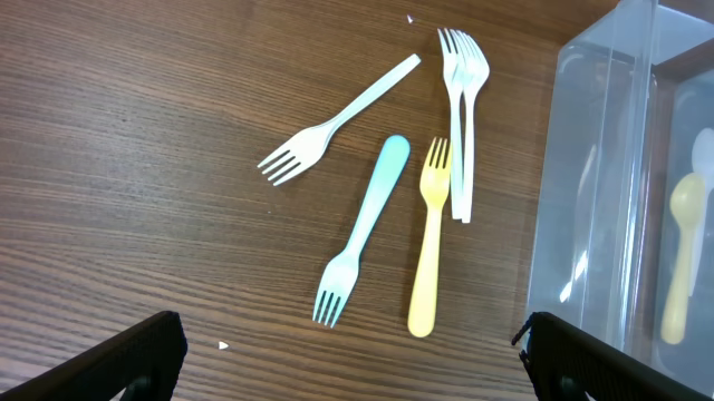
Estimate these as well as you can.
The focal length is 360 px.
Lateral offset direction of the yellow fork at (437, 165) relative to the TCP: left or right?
Should be right.
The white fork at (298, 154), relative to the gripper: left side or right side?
Looks like left.
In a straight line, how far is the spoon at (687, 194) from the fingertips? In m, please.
Around 0.413 metres to the spoon at (687, 194).
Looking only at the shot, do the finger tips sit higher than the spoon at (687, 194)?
No.
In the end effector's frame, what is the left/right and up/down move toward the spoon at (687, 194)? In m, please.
Go 0.322 metres right and 0.076 metres down.
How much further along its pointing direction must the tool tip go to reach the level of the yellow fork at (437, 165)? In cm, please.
21.6 centimetres or so.
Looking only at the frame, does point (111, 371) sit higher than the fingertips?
No.
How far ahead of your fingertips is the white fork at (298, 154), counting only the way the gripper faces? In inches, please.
Roughly 7.7 inches.
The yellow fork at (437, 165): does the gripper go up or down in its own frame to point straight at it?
Shift down.
